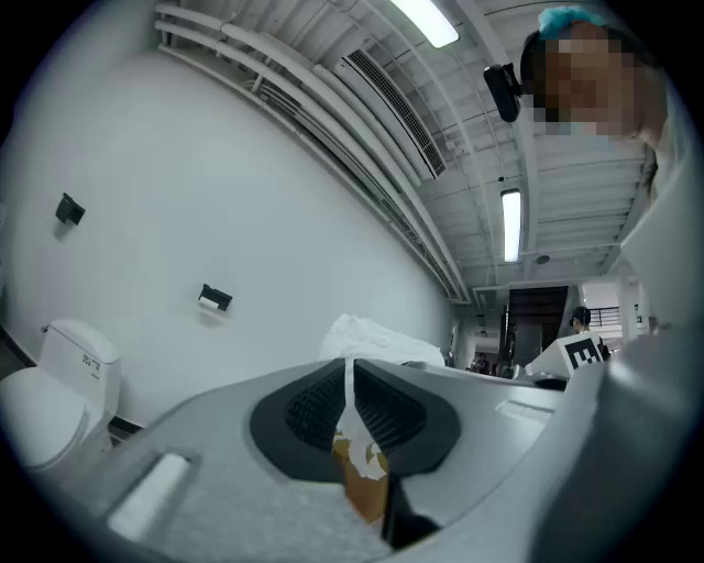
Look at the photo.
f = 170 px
Measured in 3D, the distance from the spot at (228, 235) to the spot at (495, 244) is 341.3 centimetres.
The distance between the lens and the spot at (216, 261) is 88.3 centimetres.
The spot at (492, 185) lies at a distance from the spot at (397, 308) of about 201.0 centimetres.
